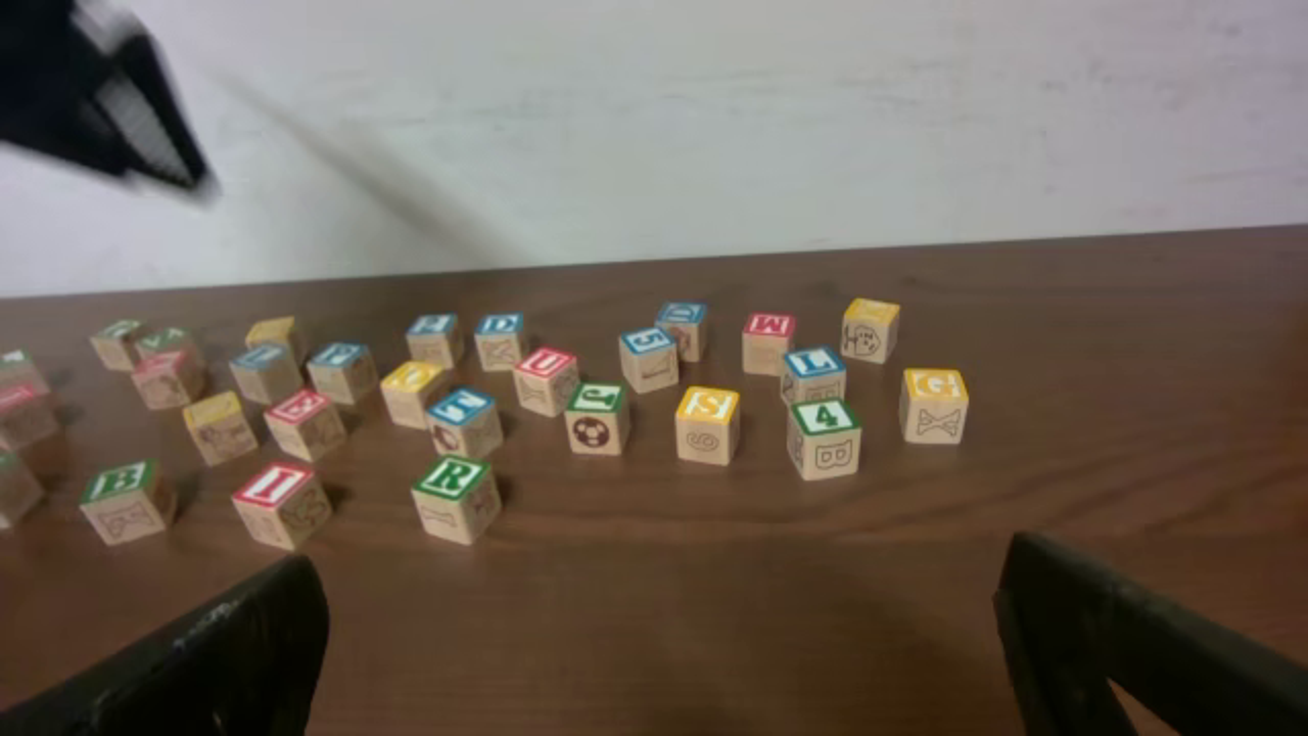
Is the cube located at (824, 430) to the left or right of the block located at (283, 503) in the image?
right

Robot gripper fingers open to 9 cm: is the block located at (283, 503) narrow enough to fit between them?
yes

